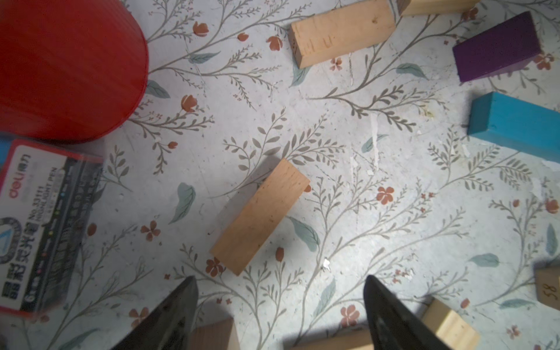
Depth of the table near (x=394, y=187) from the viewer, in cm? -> It's about 15 centimetres away.
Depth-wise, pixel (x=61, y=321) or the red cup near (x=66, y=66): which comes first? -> The closer one is the red cup near (x=66, y=66).
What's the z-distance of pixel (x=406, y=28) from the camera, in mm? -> That's 161 millimetres.
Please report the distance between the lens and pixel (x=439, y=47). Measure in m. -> 0.16 metres from the camera.
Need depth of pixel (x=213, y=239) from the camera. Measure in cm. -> The camera is 14 centimetres from pixel (x=213, y=239).
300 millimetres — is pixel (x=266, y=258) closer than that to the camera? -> Yes
